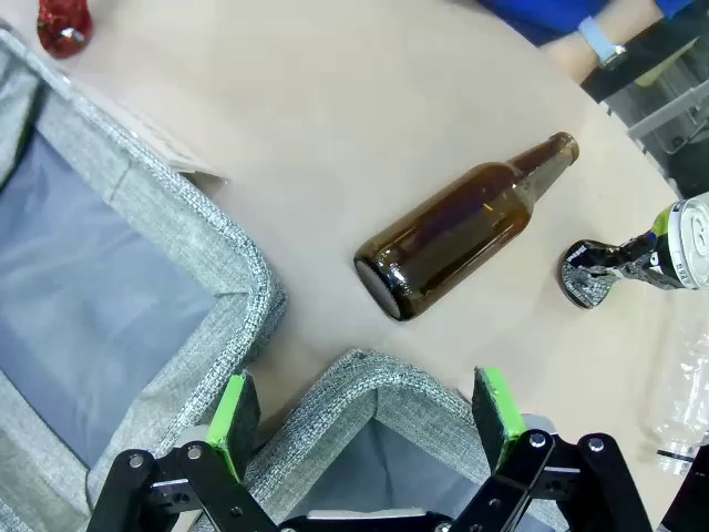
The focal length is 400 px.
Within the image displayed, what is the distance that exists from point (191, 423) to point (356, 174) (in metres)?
0.194

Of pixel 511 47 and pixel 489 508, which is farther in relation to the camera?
pixel 511 47

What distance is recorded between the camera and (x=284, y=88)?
0.272 metres

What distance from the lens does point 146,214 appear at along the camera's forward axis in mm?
225

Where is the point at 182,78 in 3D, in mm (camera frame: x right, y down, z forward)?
(-132, -150, 262)

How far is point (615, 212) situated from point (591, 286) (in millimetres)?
92

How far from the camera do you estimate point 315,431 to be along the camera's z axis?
160 millimetres

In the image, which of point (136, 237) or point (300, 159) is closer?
point (136, 237)

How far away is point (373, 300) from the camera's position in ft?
0.858

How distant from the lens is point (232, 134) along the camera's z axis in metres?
0.262

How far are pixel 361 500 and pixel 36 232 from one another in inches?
11.67

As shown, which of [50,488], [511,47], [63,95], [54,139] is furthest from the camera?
[511,47]

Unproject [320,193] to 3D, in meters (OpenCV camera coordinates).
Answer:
(-0.023, -0.054, 0.266)

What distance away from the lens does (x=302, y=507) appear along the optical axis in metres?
0.226

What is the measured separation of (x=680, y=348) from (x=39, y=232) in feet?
1.859

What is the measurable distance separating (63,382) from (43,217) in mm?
119

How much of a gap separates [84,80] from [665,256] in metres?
0.434

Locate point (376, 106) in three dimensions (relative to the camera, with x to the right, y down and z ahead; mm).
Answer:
(15, -124, 280)

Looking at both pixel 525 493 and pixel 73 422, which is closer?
pixel 525 493

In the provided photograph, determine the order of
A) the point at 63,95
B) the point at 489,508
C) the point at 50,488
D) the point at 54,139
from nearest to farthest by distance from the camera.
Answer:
1. the point at 489,508
2. the point at 63,95
3. the point at 50,488
4. the point at 54,139

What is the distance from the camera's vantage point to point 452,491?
242mm

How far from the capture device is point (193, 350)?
21.3 centimetres

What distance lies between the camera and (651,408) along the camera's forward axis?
285mm
